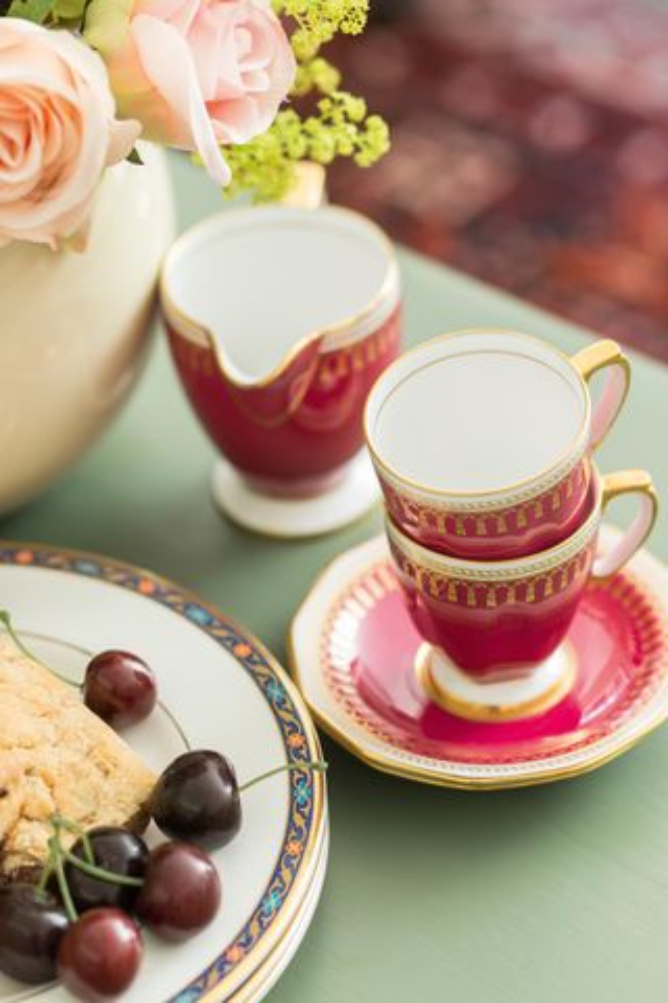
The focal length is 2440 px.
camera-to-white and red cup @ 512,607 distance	655 mm
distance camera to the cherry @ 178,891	597 mm
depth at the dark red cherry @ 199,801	619 mm
